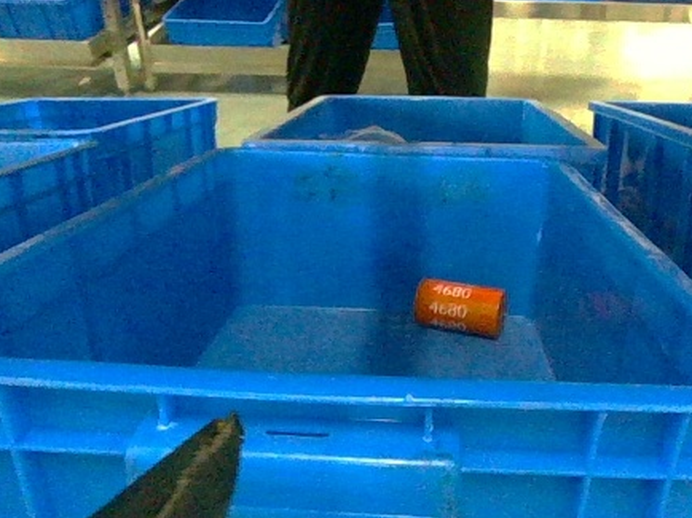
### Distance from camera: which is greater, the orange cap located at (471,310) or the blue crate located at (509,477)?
orange cap

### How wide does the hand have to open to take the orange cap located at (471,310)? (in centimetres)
4.3

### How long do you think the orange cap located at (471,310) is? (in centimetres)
8.1

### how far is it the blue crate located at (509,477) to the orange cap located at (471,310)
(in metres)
0.360

